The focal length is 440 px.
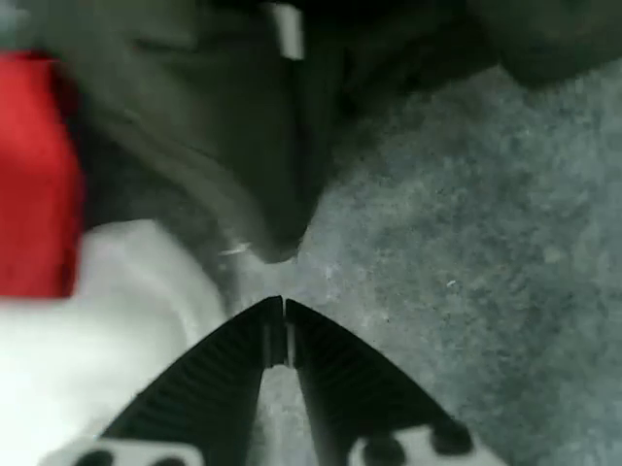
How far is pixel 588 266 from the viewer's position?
0.555ft

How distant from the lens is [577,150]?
156 millimetres

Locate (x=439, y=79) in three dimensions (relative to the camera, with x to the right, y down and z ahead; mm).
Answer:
(44, -53, 149)

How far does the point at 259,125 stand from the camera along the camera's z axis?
0.417ft

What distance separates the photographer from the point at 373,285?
17.3cm

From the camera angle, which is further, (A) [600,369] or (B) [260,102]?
(A) [600,369]

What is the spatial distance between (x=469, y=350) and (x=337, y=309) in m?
0.058

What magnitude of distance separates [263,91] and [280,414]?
5.38 inches

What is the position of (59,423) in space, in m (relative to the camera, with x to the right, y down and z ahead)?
(-0.060, 0.046, 0.106)

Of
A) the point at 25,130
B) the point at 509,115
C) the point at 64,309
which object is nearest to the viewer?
the point at 64,309

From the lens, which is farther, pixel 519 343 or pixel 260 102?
pixel 519 343

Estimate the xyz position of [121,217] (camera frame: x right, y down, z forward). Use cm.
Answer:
(-7.1, -0.6, 16.5)

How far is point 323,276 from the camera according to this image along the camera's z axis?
172 mm

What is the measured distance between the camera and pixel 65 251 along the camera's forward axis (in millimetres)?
126

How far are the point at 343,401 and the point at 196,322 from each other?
0.063 m

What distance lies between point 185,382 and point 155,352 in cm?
3.1

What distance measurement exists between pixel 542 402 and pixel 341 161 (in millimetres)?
136

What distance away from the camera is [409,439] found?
7.6 cm

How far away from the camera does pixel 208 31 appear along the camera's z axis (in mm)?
108

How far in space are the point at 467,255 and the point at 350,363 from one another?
8.6cm

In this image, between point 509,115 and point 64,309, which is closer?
point 64,309

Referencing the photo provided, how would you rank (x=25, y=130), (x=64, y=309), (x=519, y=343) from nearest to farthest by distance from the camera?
(x=64, y=309) → (x=25, y=130) → (x=519, y=343)

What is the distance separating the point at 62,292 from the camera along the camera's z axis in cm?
11.4
